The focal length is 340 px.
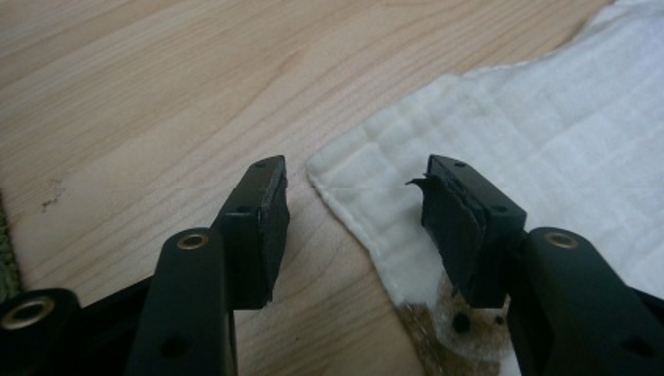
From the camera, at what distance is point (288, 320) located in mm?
100

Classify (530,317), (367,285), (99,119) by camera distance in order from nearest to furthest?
(530,317), (367,285), (99,119)

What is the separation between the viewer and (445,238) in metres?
0.08

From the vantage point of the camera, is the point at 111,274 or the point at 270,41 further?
the point at 270,41

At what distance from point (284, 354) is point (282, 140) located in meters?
0.07

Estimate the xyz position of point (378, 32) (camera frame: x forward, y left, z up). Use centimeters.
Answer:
(14.0, -1.9, 6.4)

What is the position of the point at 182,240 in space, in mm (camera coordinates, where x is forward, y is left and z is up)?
(71, 31, -11)

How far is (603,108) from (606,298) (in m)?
0.10

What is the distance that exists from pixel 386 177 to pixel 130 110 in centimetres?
10.0

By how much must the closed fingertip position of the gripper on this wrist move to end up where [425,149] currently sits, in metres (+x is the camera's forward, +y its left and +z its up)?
(0.008, -0.023, 0.015)

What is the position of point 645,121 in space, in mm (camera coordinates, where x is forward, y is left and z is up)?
(121, -113, 24)

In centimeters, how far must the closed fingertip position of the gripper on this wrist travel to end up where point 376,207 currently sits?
0.7

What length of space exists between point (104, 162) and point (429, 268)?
0.12 metres

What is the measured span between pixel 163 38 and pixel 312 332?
5.15 inches

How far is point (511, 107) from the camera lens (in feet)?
0.41

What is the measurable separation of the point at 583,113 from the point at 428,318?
9.4cm

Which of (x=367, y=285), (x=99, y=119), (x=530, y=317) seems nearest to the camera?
(x=530, y=317)

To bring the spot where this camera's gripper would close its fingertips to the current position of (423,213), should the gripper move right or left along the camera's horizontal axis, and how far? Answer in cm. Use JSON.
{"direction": "right", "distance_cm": 2.0}

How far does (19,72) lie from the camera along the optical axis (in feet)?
0.45

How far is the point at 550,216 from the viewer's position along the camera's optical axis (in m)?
0.11

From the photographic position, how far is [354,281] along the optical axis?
104 mm

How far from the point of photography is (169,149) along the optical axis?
0.402 ft

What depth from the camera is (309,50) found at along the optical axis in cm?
13.7

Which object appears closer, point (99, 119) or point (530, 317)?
point (530, 317)

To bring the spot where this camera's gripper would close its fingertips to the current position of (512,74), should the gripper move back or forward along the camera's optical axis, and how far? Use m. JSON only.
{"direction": "forward", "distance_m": 0.019}

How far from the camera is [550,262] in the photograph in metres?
0.06

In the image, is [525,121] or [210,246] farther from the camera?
[525,121]
